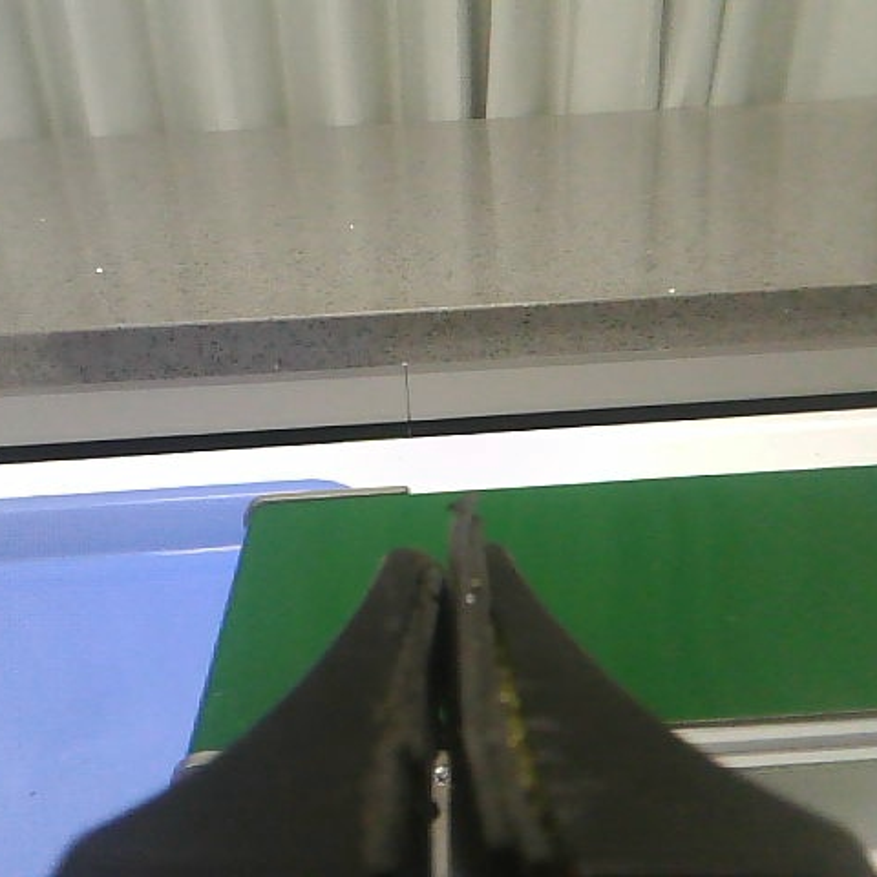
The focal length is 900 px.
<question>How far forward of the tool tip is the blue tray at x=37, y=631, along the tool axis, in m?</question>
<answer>about 0.291 meters</answer>
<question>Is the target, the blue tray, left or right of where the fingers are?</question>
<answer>left</answer>
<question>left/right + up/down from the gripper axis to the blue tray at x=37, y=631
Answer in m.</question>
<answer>left 0.199 meters, down 0.195 meters</answer>
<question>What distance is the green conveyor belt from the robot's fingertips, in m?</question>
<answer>about 0.291 meters</answer>
